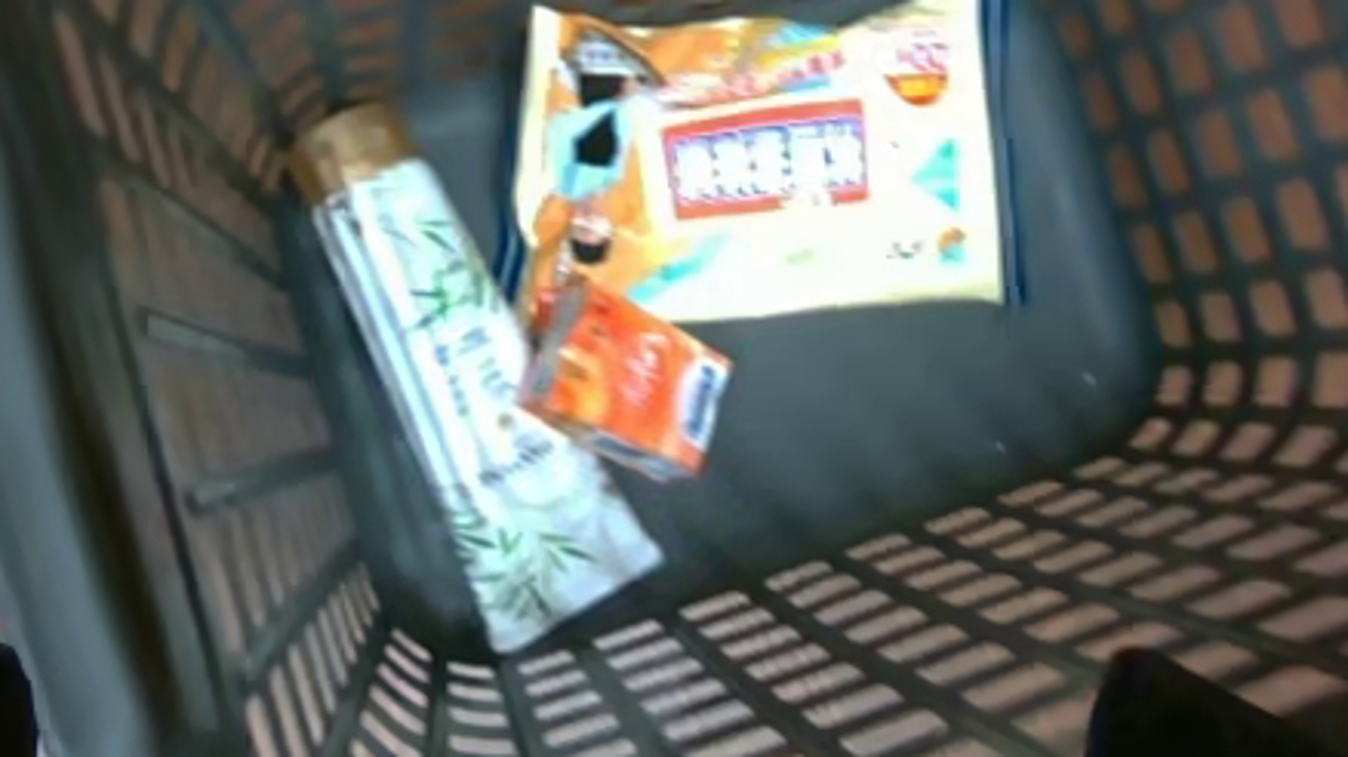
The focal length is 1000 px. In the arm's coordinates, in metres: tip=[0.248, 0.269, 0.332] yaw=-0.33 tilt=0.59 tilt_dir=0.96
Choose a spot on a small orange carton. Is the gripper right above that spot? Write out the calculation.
Small orange carton: pixel (626, 380)
Spot straight below the gripper: (403, 514)
Error right in the picture ≈ 0.081 m
Error up in the picture ≈ 0.052 m
Picture right, in the arm's axes = (cos(yaw), sin(yaw)) = (cos(-0.33), sin(-0.33)) = (0.946, -0.324)
Picture up, in the arm's axes = (-sin(yaw), cos(yaw)) = (0.324, 0.946)
Move = error right × picture right + error up × picture up = 0.081 × (0.946, -0.324) + 0.052 × (0.324, 0.946) = (0.093, 0.023) m
Goal = tip + move = (0.248, 0.269) + (0.093, 0.023) = (0.341, 0.292) m
Distance to move = √(0.093² + 0.023²) = 0.096 m
Lined up (within 0.02 m)? 0.096 ≥ 0.02, so no
